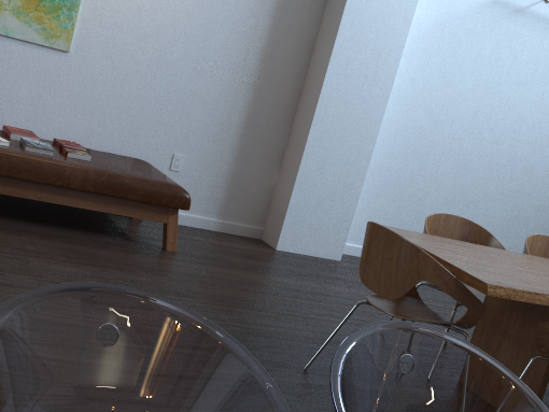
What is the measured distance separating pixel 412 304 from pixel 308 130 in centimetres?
283

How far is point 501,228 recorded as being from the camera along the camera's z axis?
8713mm

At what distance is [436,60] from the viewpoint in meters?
7.96

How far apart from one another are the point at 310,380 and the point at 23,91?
3.24 metres

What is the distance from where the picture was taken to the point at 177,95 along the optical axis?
7.12m

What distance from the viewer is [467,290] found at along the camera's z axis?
4338 millimetres

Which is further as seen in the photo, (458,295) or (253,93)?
(253,93)

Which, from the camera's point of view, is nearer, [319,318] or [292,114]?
[319,318]

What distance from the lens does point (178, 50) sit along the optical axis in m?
7.03

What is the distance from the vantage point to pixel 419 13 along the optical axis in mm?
7777

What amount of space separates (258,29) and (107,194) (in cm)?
193

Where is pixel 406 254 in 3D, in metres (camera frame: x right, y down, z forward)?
(0.60, 0.22, 4.29)

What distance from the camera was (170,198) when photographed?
6.31 meters

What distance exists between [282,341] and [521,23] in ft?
14.4

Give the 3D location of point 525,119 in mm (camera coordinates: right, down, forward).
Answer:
(2243, -766, 8504)

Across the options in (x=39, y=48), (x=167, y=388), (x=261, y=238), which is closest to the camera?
(x=167, y=388)

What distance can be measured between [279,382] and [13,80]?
3.28 m

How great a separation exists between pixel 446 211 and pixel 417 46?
58.9 inches

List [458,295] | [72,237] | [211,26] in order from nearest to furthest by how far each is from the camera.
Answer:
[458,295], [72,237], [211,26]

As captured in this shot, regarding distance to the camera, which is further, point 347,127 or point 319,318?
point 347,127

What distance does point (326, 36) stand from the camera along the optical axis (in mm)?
7330

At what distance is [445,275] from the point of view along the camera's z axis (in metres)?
4.28

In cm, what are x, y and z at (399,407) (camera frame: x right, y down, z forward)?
(25, 40, 189)
